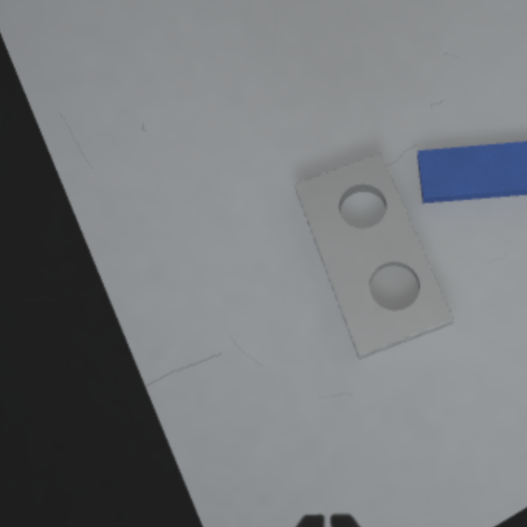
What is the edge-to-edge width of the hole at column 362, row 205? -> roughly 0.019 meters
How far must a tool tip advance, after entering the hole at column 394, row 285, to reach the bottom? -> roughly 0.006 meters
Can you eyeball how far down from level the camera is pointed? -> roughly 71 degrees
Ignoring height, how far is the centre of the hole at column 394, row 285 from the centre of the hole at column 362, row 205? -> roughly 0.035 meters
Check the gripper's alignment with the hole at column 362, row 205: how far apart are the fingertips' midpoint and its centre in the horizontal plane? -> roughly 0.104 meters
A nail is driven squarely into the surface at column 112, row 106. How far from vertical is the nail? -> roughly 0 degrees
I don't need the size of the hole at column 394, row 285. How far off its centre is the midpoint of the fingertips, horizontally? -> roughly 0.073 meters
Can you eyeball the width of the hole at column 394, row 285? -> roughly 0.019 meters
